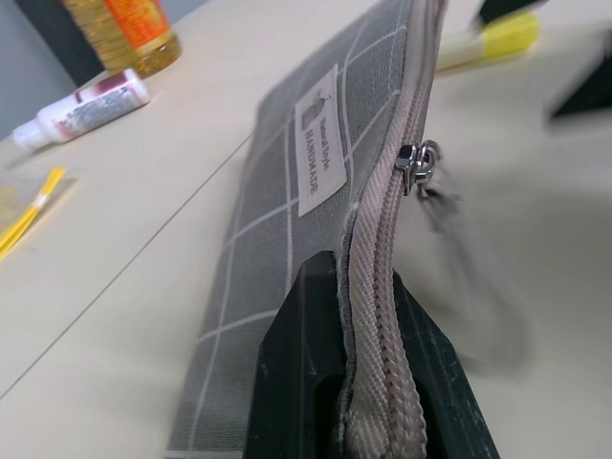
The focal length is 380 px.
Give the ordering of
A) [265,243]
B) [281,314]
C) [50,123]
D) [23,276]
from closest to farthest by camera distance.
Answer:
1. [281,314]
2. [265,243]
3. [23,276]
4. [50,123]

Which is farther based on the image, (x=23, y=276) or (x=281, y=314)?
(x=23, y=276)

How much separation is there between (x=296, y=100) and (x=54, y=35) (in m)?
0.869

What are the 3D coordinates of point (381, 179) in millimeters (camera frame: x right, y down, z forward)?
(16, -11, 82)

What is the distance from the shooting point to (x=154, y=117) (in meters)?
0.388

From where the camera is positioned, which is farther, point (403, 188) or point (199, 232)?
point (199, 232)

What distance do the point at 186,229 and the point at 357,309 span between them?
0.612 feet

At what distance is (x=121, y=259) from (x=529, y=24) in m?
0.298

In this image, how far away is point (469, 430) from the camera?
0.055 metres

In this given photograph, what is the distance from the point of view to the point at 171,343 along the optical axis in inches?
6.67

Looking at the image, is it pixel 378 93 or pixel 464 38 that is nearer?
pixel 378 93

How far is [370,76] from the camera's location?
4.73 inches

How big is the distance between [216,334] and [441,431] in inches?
4.43

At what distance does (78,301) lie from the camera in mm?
215

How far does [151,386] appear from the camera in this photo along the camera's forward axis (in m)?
0.156

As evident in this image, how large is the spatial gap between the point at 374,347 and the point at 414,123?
58 mm

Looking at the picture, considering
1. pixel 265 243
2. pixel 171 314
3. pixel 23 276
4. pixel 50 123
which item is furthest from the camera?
pixel 50 123

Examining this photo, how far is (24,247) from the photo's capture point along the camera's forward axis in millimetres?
280

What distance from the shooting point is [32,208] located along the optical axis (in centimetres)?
30.1

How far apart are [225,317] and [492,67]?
0.229 m

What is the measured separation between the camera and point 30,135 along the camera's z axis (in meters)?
0.397

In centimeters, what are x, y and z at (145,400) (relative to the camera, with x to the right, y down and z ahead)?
(-6.5, 6.9, 15.1)

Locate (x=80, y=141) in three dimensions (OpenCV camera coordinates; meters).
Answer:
(-0.244, -0.098, 0.405)
